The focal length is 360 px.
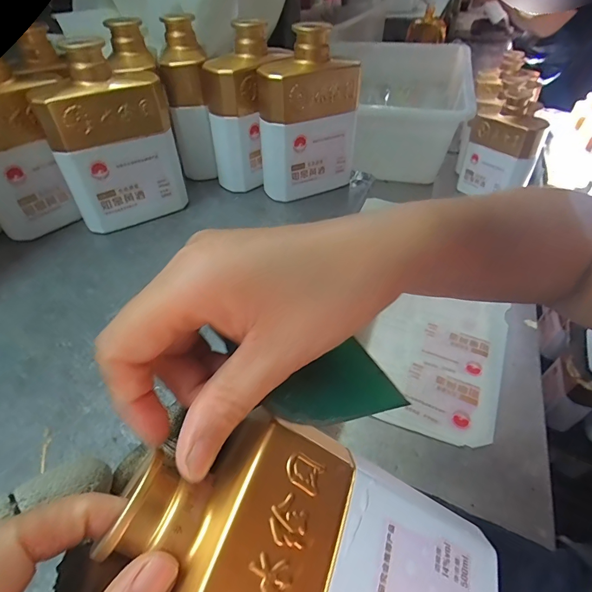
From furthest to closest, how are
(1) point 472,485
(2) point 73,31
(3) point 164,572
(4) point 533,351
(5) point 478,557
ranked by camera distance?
(2) point 73,31 > (4) point 533,351 > (1) point 472,485 > (5) point 478,557 > (3) point 164,572

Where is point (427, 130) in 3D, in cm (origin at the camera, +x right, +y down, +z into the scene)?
(22.4, -28.1, 61.9)

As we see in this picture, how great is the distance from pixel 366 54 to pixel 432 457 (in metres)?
1.10

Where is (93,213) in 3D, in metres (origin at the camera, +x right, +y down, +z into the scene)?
(-0.209, -0.085, 0.378)

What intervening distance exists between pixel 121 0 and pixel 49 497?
89.1 cm

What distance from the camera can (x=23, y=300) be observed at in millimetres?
327

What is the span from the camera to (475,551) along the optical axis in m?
0.17

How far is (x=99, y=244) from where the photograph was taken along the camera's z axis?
0.39 m

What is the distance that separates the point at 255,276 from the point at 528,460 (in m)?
0.35

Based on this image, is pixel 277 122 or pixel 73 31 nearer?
pixel 277 122

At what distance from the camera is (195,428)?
130 mm

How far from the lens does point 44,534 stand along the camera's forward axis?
114 millimetres

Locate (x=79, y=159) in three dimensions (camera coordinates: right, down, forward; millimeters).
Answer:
(-202, -127, 339)

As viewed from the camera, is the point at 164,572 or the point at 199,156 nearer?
the point at 164,572

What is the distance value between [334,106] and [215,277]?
0.33 metres

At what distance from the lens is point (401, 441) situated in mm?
361

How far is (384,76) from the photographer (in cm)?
106.0

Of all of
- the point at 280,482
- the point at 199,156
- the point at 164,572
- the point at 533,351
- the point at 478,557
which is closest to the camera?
the point at 164,572

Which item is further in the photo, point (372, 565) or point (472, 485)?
point (472, 485)

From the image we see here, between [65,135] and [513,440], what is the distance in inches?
19.72

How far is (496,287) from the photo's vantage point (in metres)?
0.23

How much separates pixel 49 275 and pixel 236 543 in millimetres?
331

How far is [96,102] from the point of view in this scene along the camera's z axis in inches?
12.55
